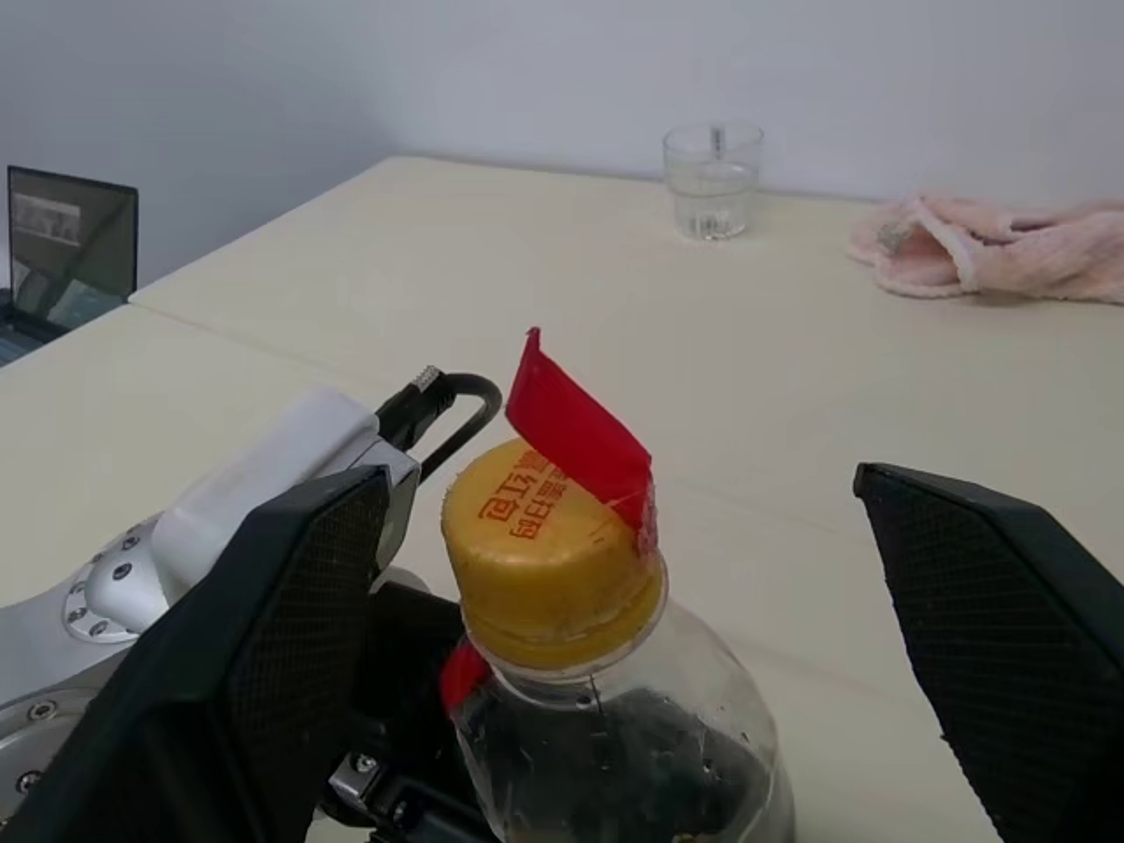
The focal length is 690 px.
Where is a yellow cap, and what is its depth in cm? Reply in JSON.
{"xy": [559, 592], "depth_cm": 9.0}
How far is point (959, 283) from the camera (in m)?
0.494
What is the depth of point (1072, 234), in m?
0.482
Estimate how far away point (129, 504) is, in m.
0.439
